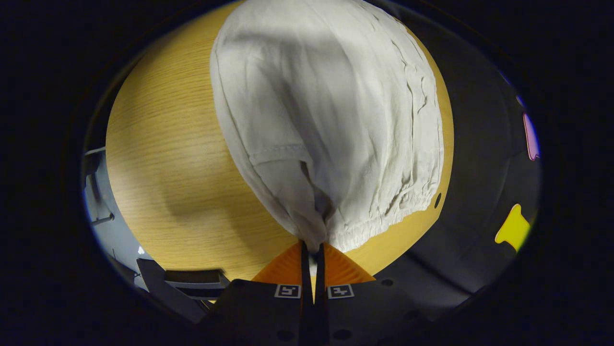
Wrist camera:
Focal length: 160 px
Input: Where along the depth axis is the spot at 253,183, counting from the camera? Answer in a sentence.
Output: The camera is 10.7 cm from the spot at 253,183.
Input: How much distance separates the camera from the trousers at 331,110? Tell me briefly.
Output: 12.4 cm or so.
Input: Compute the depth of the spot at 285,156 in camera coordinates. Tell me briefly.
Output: Looks like 11.1 cm.
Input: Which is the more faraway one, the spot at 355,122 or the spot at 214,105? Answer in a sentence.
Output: The spot at 355,122 is the more distant one.
